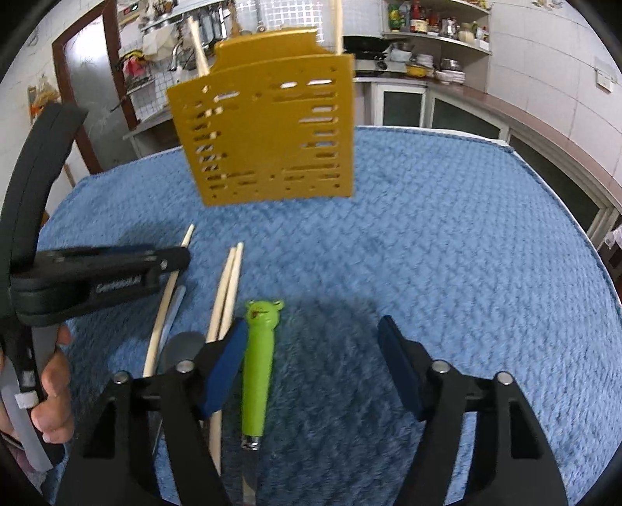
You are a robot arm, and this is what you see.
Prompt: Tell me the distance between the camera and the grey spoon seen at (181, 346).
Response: 12.8 cm.

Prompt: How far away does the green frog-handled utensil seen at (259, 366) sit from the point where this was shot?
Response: 11.3 cm.

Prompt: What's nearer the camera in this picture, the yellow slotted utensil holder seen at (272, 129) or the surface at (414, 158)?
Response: The yellow slotted utensil holder seen at (272, 129).

